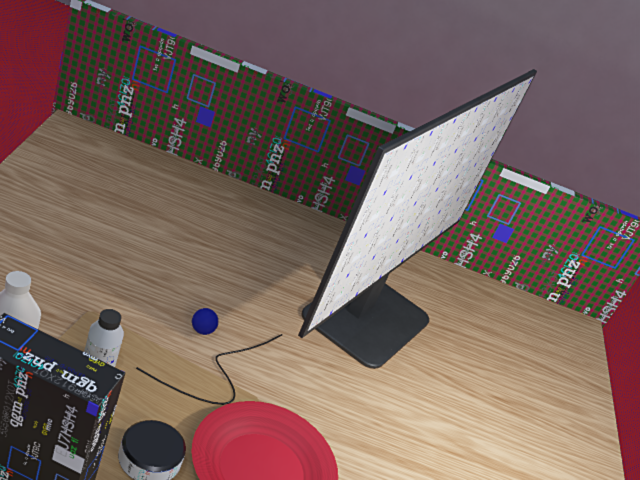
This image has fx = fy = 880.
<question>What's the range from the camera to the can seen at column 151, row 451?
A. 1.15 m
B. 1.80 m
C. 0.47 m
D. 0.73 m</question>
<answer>A.</answer>
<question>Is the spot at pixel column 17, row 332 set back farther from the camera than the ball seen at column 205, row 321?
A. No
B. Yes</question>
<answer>A.</answer>
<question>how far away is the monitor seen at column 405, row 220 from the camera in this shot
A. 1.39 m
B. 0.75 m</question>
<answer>A.</answer>
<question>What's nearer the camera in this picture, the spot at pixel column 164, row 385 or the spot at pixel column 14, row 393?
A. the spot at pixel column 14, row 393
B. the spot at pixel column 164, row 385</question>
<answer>A.</answer>
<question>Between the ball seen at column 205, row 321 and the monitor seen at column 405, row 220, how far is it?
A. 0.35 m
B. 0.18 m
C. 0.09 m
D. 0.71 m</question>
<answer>A.</answer>
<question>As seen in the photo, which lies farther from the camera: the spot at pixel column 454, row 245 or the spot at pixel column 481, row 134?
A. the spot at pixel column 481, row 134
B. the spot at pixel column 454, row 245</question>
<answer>B.</answer>
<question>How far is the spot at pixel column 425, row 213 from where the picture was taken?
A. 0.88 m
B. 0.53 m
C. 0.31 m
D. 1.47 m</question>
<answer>D.</answer>
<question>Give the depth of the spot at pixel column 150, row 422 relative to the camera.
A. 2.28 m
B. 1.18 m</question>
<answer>B.</answer>
